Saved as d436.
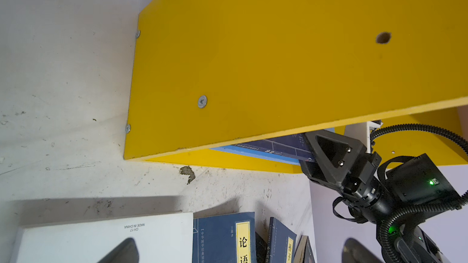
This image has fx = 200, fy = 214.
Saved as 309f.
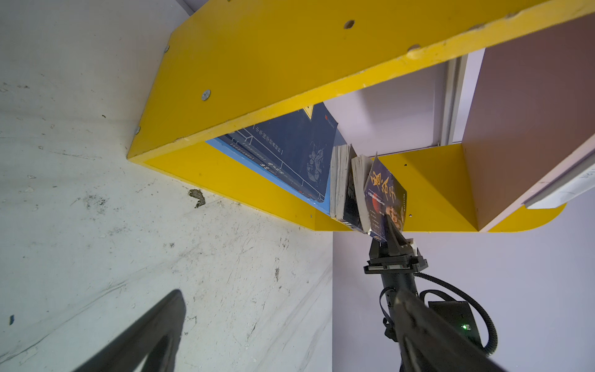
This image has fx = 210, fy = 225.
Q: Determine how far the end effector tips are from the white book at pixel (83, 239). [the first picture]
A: Approximately 7.0 inches.
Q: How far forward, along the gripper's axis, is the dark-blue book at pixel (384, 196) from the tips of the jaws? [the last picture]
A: About 12.1 inches.
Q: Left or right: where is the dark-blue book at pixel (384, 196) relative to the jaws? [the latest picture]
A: Right, as far as I can tell.
